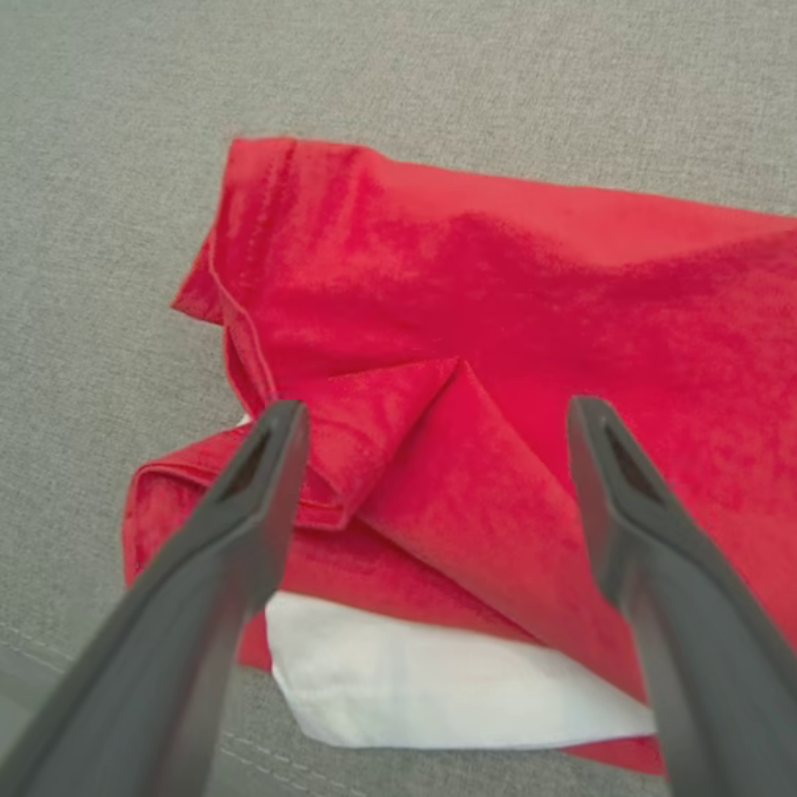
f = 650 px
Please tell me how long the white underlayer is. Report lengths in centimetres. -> 9.9 centimetres
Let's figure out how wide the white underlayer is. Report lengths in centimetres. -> 3.1 centimetres
